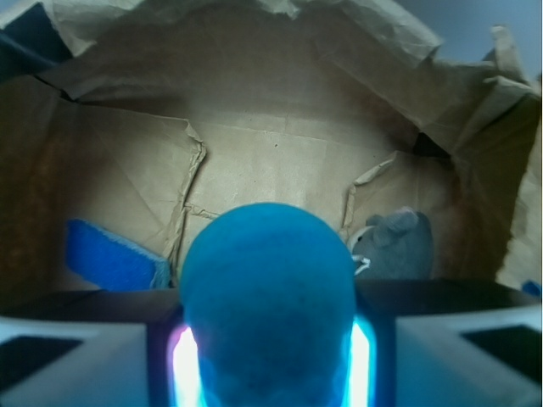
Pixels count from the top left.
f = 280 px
Measured from the camera, the closer of the point at (158, 38) and the point at (234, 93) is the point at (158, 38).
The z-distance from the camera to the point at (44, 223) is 17.6cm.
With the point at (498, 203) set to zero depth, the point at (32, 166) sits at 7.2cm.
From the look of it, the point at (19, 282) is 16.1cm from the camera.
Relative to the camera, the point at (439, 56) sits at a depth of 10.2cm.
